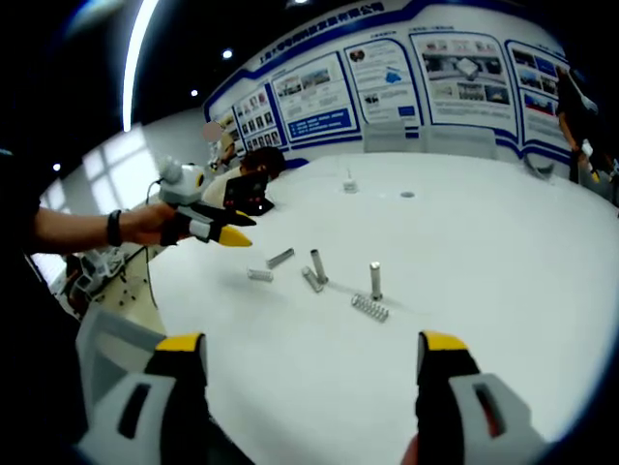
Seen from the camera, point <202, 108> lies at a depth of 3.50 m.
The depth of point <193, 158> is 3.69 m.
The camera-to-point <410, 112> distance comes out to 1.59 m.
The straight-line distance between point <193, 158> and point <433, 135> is 4.53 m.
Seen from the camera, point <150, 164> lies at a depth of 2.95 m.
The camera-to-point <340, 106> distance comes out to 2.01 m.
